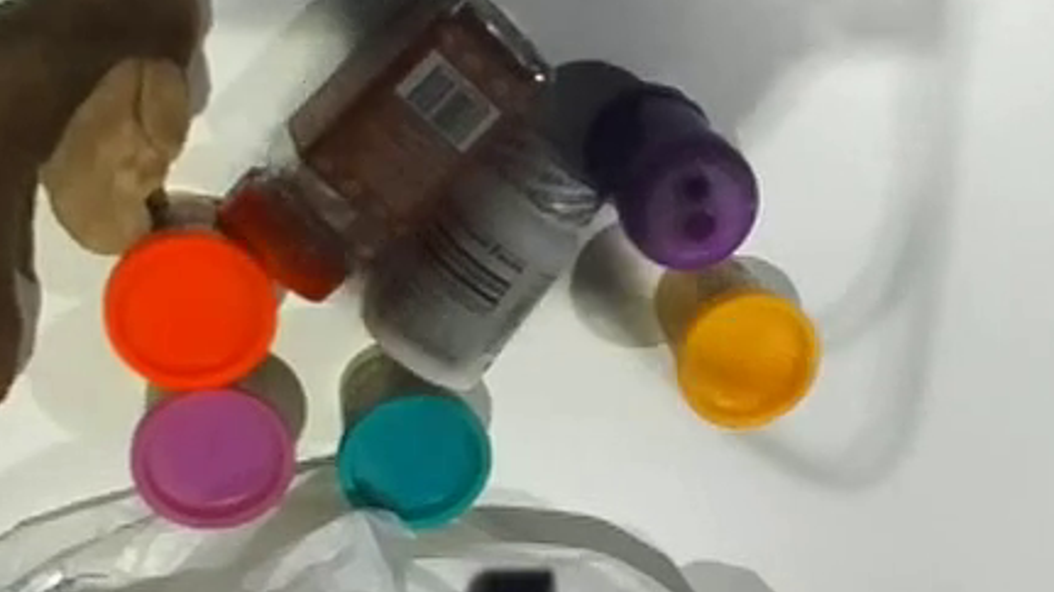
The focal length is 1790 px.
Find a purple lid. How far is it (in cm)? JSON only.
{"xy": [213, 446], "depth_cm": 55.1}
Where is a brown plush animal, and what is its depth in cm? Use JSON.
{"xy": [40, 91], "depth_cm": 49.6}
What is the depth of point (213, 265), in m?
0.532
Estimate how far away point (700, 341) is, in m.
0.603
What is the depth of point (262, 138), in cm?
57.7
